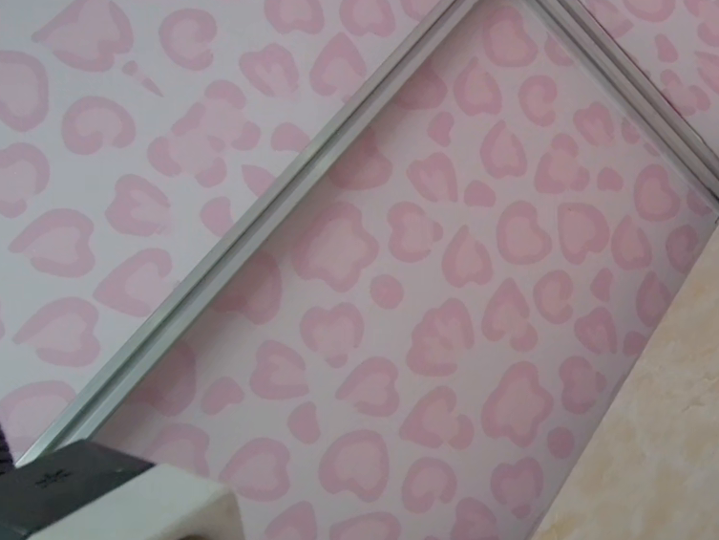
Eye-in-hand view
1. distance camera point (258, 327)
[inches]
27.7 inches
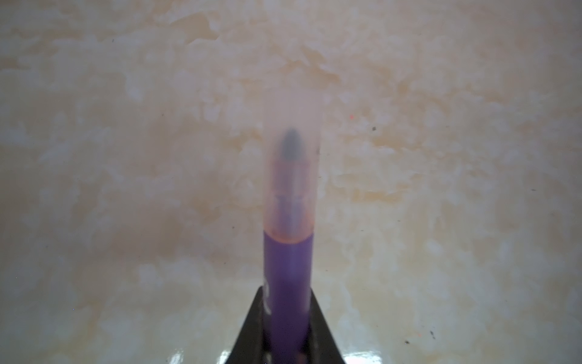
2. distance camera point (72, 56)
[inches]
6.7 inches
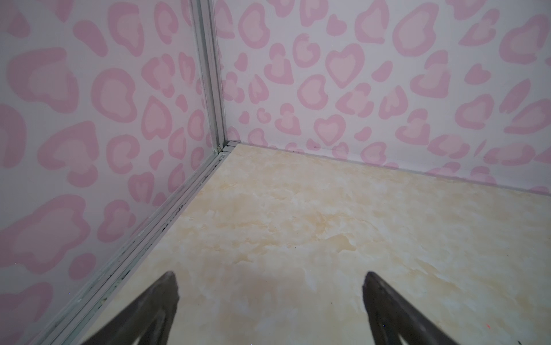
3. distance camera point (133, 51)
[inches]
11.6 inches
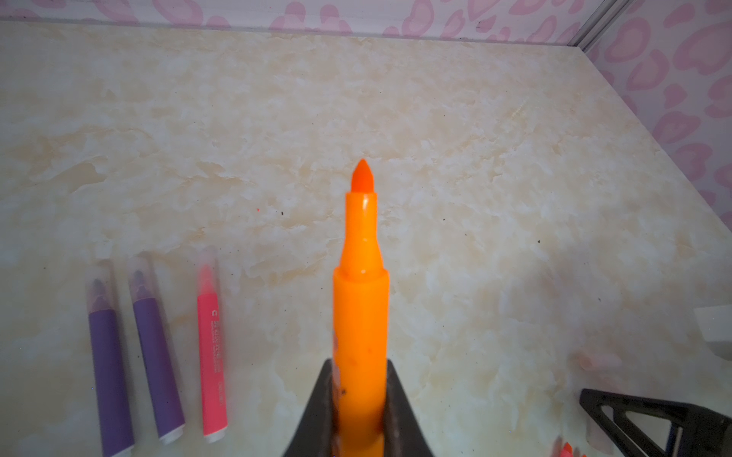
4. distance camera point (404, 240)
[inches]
11.1 inches
